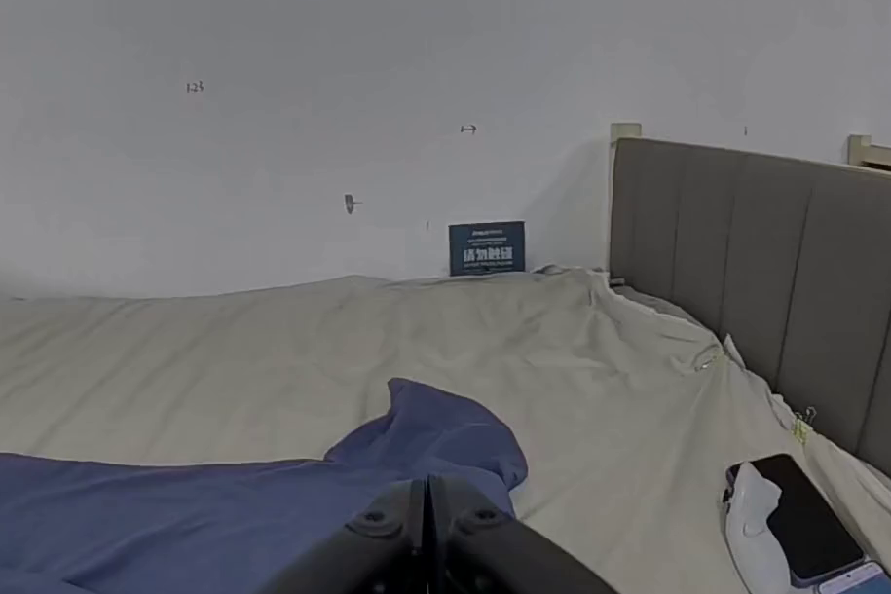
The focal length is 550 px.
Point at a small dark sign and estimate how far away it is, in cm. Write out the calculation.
Pixel: (478, 244)
Edge pixels: (450, 250), (524, 246)
Size in the image = √((524 − 450)² + (250 − 246)²) = 74 px
True size ≈ 17.4 cm
Distance from the camera = focal length × true size ÷ size in the image = 550 × 17.4 ÷ 74 = 129.3 cm
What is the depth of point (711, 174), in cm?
75.9
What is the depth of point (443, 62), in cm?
117.9
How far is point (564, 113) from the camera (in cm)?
122.9
